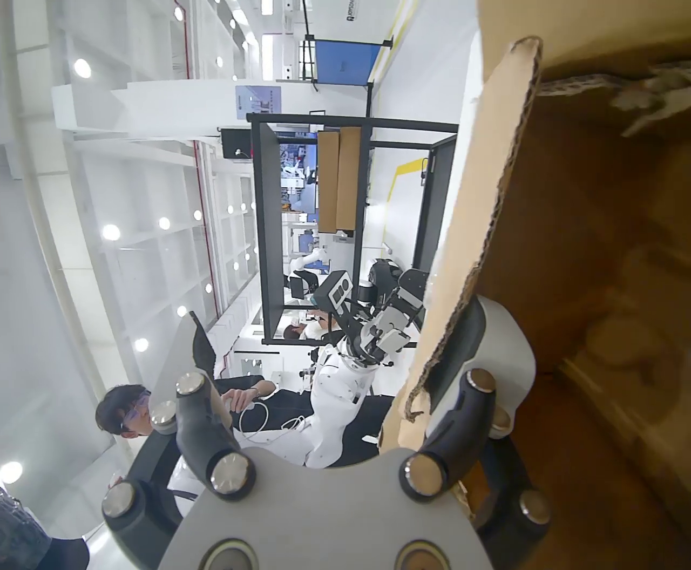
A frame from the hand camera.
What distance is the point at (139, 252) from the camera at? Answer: 3.94 meters
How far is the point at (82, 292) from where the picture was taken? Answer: 3.08 meters
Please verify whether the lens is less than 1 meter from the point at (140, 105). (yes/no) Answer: no
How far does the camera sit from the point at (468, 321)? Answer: 0.09 meters
